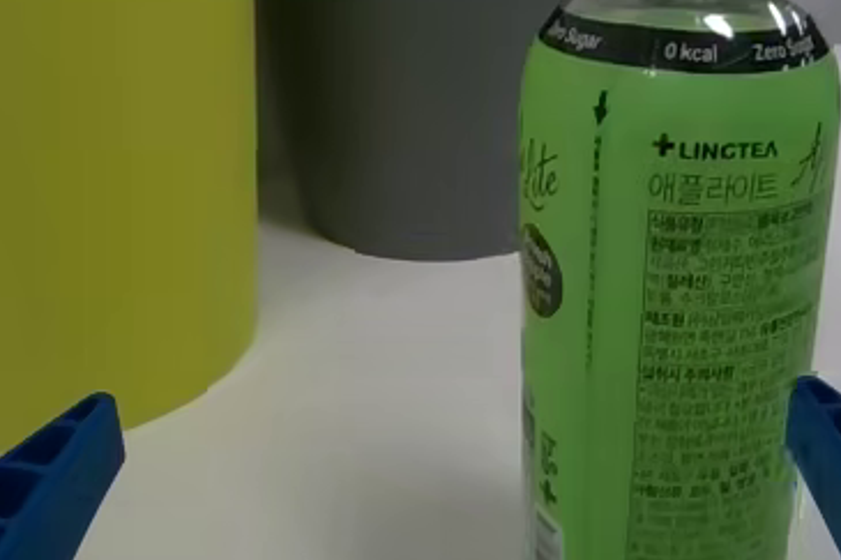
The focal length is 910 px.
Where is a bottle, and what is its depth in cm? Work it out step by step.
Location: (683, 300)
Endpoints: (521, 263), (823, 263)
Size in pixels = 823 - 521 = 302 px
Actual size ~ 6.0 cm
Depth = focal length * actual size / size in pixels = 910 * 6.0 / 302 = 18.1 cm
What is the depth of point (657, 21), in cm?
15.9
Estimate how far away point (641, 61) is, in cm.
15.8
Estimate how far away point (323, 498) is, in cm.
28.8
